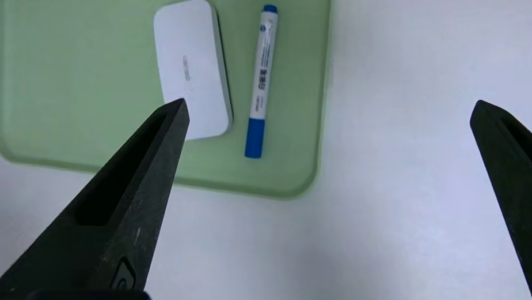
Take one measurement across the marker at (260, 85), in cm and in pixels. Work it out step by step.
Physical size ≈ 14.4 cm
Endpoints: (252, 157), (270, 4)
Apparent size = √((270 − 252)² + (157 − 4)²) = 154 px
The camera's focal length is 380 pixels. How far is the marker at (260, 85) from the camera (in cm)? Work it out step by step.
Distance from the camera = focal length × physical size ÷ apparent size = 380 × 14.4 ÷ 154 = 35.5 cm
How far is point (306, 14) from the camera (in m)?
0.355
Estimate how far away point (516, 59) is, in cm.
32.2
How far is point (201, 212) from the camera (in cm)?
38.8
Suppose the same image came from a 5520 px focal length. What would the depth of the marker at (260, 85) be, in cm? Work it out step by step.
Distance from the camera = focal length × physical size ÷ apparent size = 5520 × 14.4 ÷ 154 = 516.2 cm
